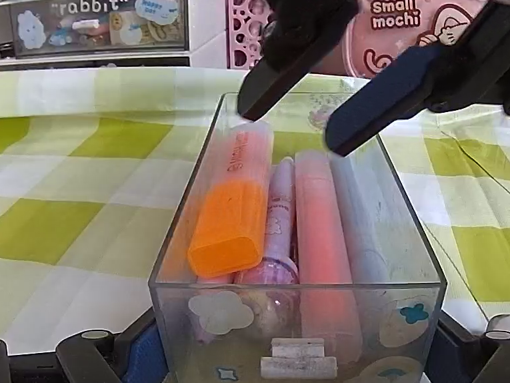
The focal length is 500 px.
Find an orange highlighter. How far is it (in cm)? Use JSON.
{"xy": [229, 232], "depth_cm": 15.7}
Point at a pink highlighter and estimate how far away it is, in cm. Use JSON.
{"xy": [329, 311], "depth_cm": 12.0}
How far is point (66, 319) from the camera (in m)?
0.165
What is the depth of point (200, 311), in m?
0.119
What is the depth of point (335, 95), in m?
0.334
